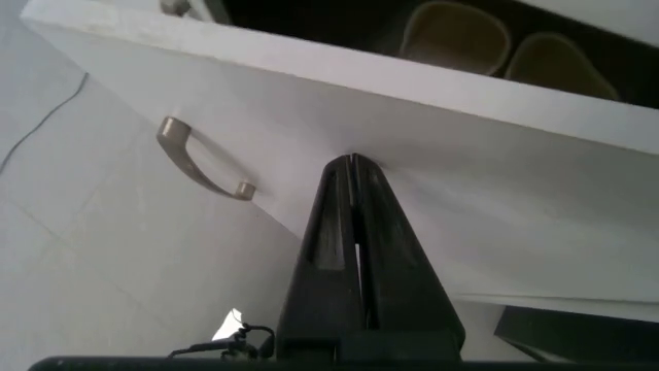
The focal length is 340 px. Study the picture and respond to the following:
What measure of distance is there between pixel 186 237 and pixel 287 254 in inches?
12.50

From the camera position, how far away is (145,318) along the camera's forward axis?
0.957 m

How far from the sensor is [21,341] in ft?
3.300

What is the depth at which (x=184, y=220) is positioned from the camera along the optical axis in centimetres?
101.5

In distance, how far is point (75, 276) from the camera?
3.382 ft

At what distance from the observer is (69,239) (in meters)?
1.069

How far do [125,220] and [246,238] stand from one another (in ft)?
1.362

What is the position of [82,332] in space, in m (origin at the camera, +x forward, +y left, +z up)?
(0.980, 0.720, -0.438)

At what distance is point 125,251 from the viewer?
40.26 inches

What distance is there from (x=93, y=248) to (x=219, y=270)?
439 mm

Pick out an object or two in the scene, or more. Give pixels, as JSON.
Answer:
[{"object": "metal handle", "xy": [188, 165]}]

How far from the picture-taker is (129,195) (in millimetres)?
1073

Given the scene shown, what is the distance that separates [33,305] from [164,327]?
45.8cm

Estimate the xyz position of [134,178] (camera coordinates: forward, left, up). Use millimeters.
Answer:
(1086, 627, 16)

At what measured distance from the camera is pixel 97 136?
115.6 cm
